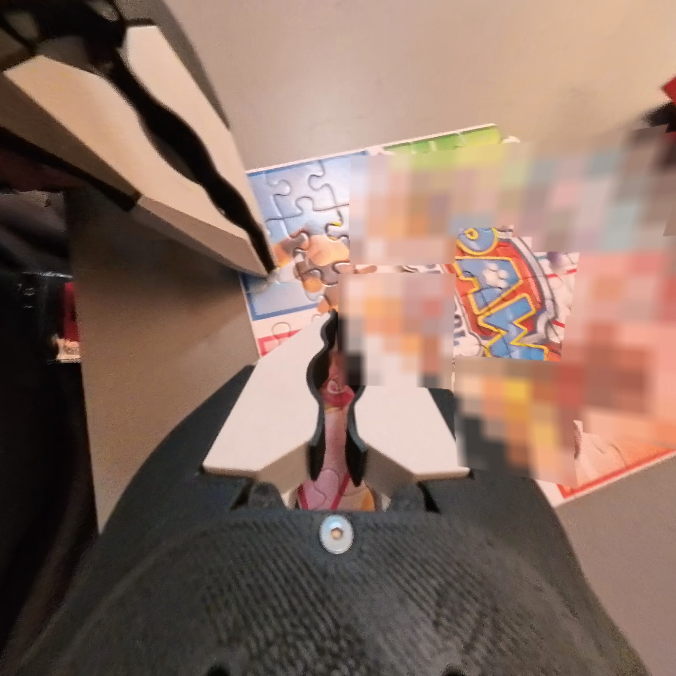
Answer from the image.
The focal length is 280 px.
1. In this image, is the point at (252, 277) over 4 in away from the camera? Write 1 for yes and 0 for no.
1
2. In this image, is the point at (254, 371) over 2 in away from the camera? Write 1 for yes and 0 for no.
1
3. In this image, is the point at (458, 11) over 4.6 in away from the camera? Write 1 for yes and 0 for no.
1
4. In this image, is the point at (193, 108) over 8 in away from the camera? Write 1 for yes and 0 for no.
0
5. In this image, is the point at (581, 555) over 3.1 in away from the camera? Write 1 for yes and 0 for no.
1
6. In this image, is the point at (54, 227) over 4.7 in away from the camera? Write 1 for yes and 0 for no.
1
